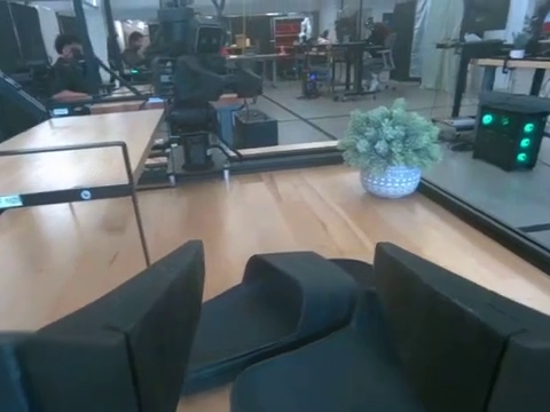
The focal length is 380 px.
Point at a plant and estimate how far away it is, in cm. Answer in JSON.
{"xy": [390, 139], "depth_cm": 55.2}
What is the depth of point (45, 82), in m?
1.948
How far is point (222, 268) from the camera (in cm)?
44.8
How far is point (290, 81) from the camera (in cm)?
435.5
